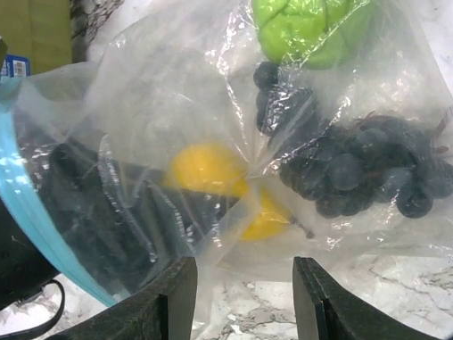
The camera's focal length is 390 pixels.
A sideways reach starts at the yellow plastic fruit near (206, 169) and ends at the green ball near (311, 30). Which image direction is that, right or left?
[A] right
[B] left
[A]
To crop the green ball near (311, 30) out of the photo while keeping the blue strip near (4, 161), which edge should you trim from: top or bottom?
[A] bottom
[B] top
[B]
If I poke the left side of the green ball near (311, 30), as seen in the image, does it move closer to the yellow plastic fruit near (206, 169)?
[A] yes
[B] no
[B]
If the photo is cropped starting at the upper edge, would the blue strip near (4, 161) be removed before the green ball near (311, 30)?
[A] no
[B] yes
[A]
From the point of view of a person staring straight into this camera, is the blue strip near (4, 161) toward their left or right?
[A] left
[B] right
[B]
